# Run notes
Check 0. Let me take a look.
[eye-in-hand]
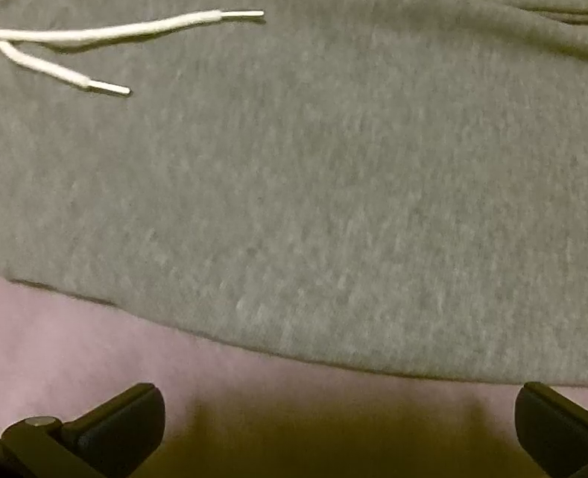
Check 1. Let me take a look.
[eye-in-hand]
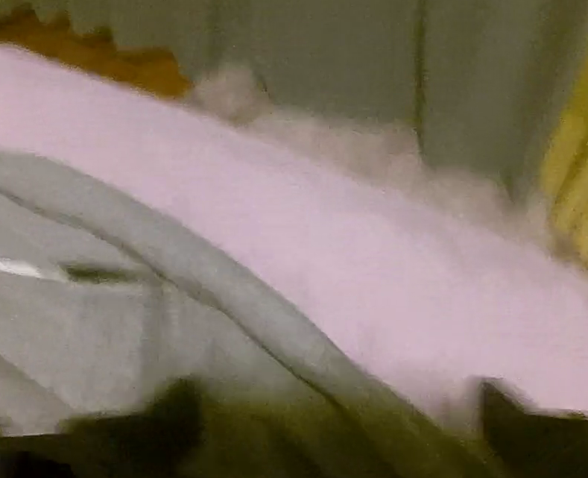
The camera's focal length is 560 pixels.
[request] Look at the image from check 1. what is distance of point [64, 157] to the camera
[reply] 25.8 centimetres.
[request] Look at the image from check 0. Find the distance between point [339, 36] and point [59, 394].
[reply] 20.7 centimetres.
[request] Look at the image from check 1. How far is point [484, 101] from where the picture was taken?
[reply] 82.4 centimetres.
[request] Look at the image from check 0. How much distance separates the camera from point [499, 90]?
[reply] 24.4 centimetres.
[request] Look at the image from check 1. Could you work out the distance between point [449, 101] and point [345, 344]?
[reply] 73.0 centimetres.
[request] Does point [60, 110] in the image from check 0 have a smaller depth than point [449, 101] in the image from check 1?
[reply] Yes.
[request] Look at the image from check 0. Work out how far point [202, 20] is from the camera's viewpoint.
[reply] 27.5 centimetres.
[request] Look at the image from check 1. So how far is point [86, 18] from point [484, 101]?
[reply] 82.6 centimetres.
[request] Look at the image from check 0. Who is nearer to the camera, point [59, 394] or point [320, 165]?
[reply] Point [59, 394].
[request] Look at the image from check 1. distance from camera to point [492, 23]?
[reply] 73.4 centimetres.
